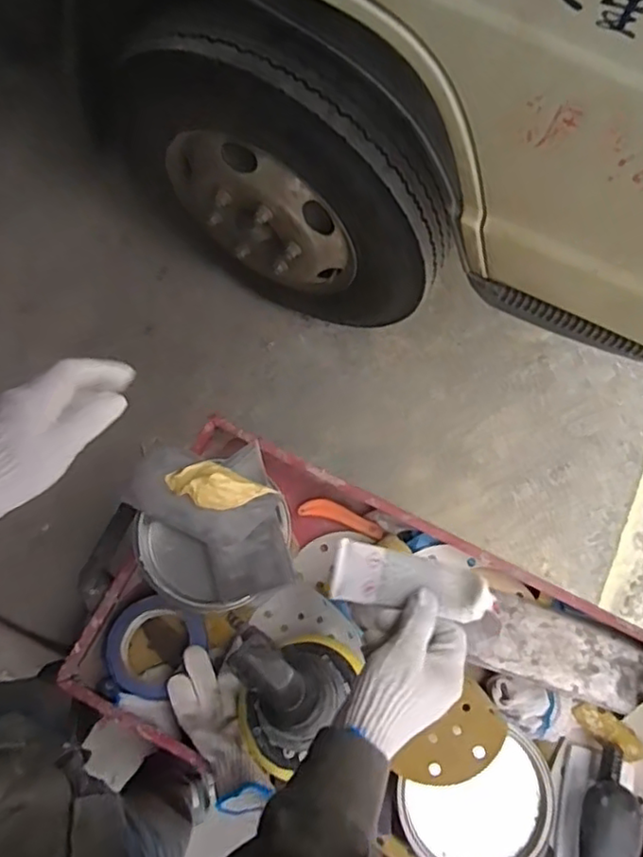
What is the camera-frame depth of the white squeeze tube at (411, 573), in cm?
56.1
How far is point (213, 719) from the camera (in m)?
0.662
